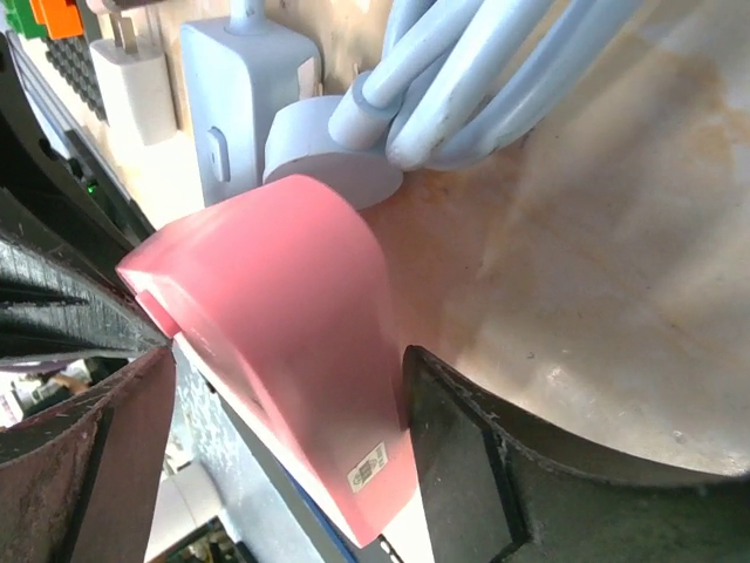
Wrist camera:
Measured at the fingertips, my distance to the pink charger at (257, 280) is 0.058 meters.
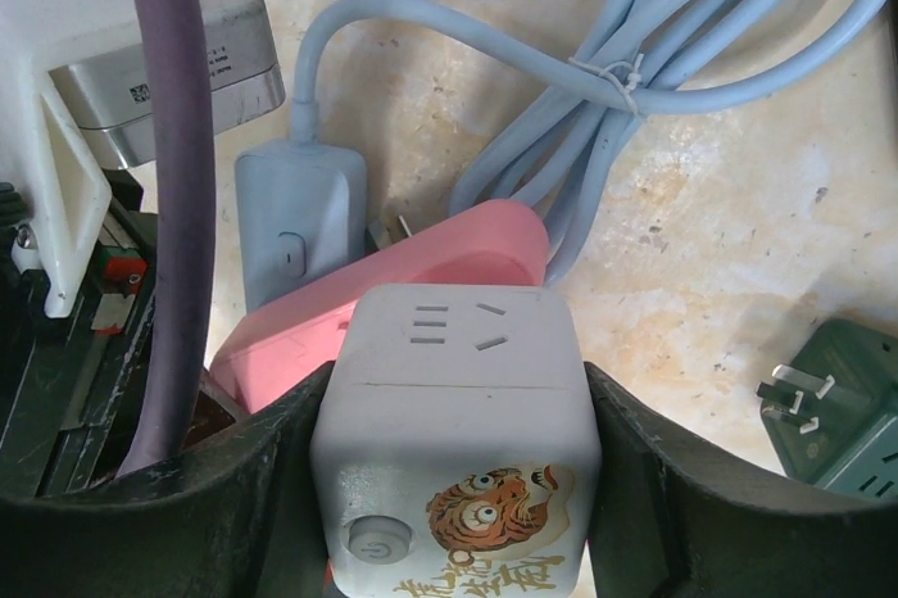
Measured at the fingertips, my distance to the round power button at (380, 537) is 0.049 meters.
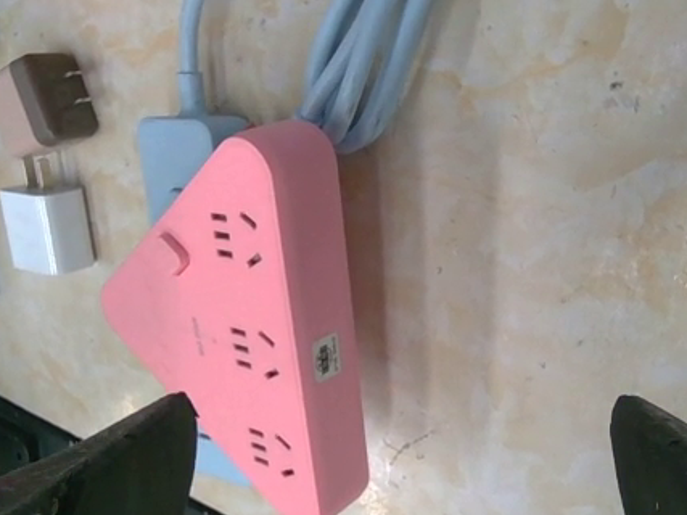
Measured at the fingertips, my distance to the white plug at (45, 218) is 0.281 meters.
